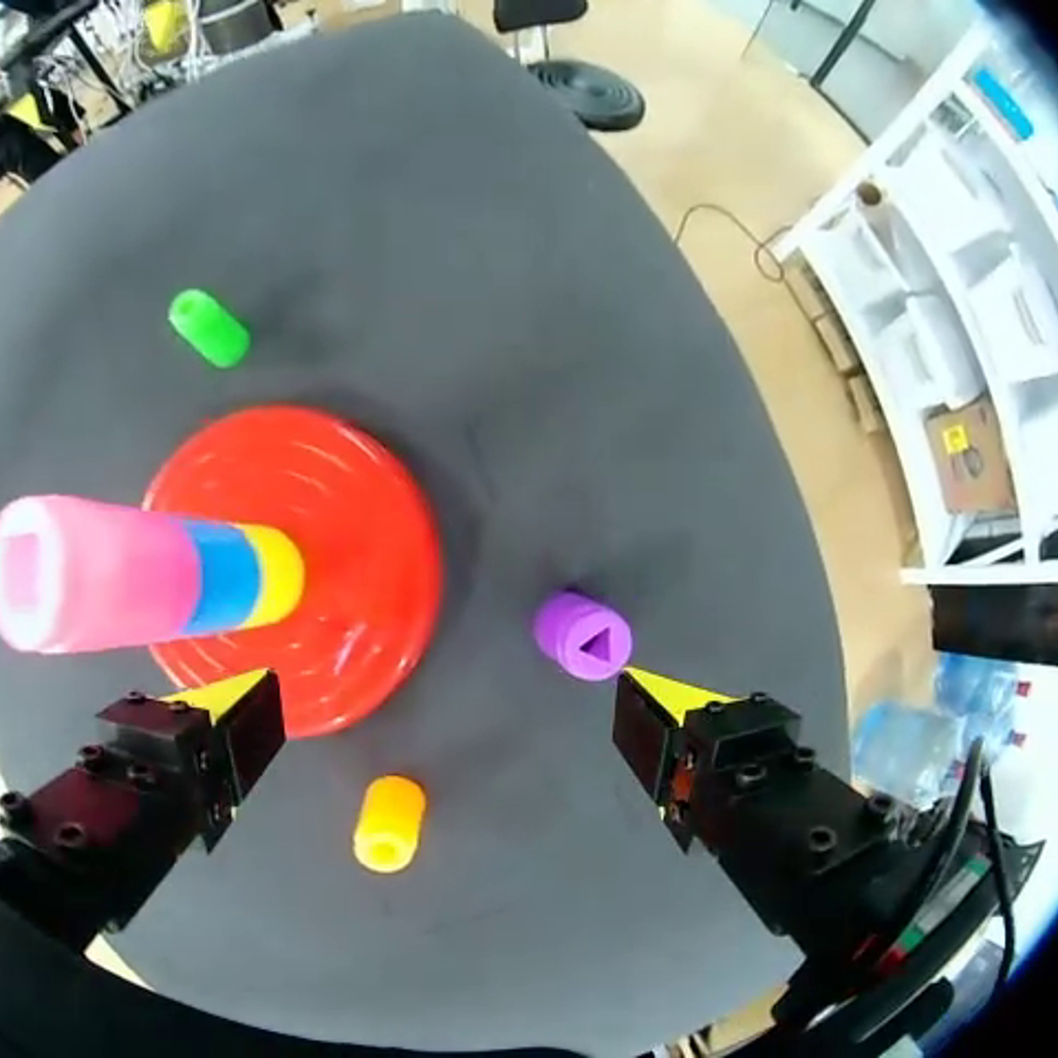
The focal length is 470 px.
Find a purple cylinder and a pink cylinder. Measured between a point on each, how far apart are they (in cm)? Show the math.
Purple cylinder: pixel (583, 633), depth ≈ 18.0 cm
Pink cylinder: pixel (82, 574), depth ≈ 7.6 cm
Gap across the image ≈ 13.5 cm
Depth gap = 18.0 - 7.6 = 10.4 cm
Distance = sqrt(gap across the image^2 + depth gap^2) = sqrt(13.5^2 + 10.4^2) = 17.0 cm
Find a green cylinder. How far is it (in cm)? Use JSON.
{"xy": [206, 325], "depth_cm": 20.1}
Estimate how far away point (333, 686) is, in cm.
20.4
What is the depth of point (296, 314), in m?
0.246
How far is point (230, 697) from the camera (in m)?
0.083
